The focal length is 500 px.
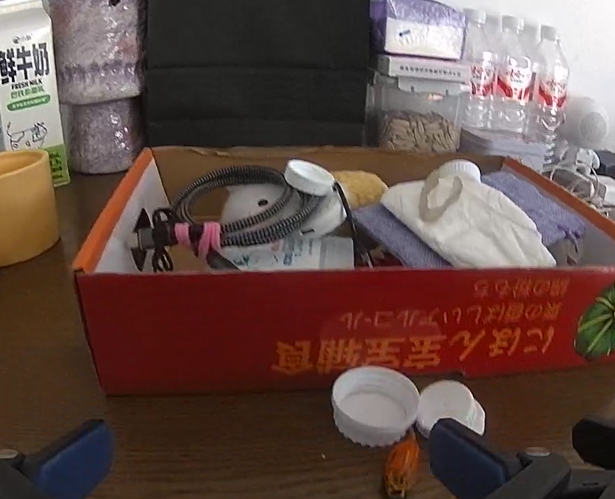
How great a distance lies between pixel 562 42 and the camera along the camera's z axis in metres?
0.656

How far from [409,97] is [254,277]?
432 mm

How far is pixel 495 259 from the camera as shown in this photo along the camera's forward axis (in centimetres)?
27.1

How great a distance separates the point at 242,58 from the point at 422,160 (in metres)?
0.247

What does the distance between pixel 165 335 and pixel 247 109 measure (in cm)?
40.5

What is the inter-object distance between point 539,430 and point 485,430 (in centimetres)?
3.1

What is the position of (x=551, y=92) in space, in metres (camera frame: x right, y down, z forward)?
(0.355, -0.235, 0.638)

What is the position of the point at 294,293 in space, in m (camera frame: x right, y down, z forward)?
(-0.005, 0.019, 0.213)

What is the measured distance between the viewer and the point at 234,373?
0.231 metres

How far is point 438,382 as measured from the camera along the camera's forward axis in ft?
0.748

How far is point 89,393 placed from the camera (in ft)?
0.757

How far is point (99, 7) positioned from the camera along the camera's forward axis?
48.5 cm

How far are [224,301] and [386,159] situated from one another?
10.46 inches

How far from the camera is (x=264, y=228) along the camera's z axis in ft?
0.906

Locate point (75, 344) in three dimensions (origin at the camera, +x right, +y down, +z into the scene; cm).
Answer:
(-13.7, 5.4, 26.8)

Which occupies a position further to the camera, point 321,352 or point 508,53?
point 508,53

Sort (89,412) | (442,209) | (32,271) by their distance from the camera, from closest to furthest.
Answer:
(89,412)
(442,209)
(32,271)

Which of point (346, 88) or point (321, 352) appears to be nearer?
point (321, 352)

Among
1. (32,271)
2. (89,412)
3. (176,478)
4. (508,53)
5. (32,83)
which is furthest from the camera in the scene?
(508,53)

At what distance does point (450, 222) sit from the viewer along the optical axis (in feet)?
0.983

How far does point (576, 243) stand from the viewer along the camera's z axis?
29.8 centimetres

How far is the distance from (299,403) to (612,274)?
7.22 inches

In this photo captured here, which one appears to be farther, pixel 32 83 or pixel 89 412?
pixel 32 83
